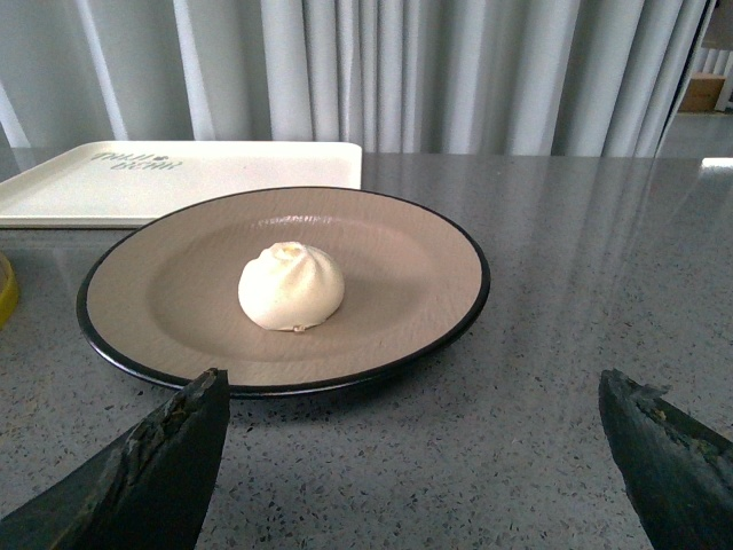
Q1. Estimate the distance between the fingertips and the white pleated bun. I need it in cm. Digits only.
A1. 14.4

